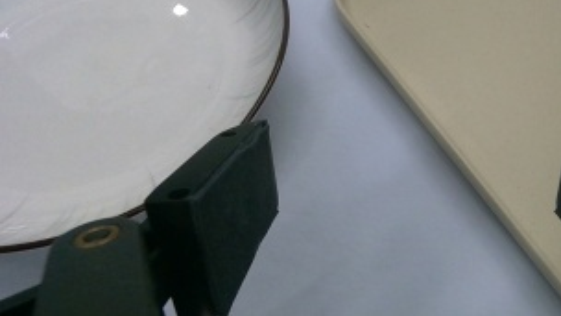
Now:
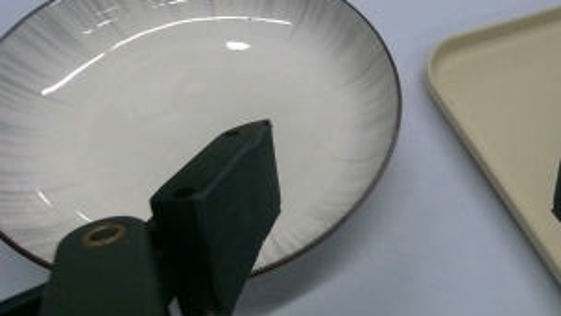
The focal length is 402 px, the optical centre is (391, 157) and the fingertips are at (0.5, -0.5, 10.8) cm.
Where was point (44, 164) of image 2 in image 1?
out of view
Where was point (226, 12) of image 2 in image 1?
out of view
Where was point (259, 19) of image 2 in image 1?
out of view
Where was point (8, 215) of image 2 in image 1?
out of view
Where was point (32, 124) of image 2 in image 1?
out of view
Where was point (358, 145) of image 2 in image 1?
[251, 79]
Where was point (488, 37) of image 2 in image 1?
out of view
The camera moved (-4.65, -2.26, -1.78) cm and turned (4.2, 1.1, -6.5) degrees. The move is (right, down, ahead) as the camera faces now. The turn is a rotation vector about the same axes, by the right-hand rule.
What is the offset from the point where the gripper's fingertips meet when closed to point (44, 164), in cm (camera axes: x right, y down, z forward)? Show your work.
Match in image 1: out of view, so can't triangulate
Estimated depth: about 17.3 cm
Right of the camera: about -15.1 cm
Down from the camera: about 0.3 cm
Offset = (right, down, depth) - fingertips = (-15.1, 0.3, 17.3) - (0.5, -0.5, 10.8) = (-15.6, 0.8, 6.5) cm
Between the fingers? no
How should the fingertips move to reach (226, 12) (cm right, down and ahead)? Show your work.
Match in image 1: out of view, so can't triangulate
Estimated depth: about 23.3 cm
Right of the camera: about -9.7 cm
Down from the camera: about -8.5 cm
Offset = (right, down, depth) - fingertips = (-9.7, -8.5, 23.3) - (0.5, -0.5, 10.8) = (-10.2, -8.0, 12.5) cm
Between the fingers? no
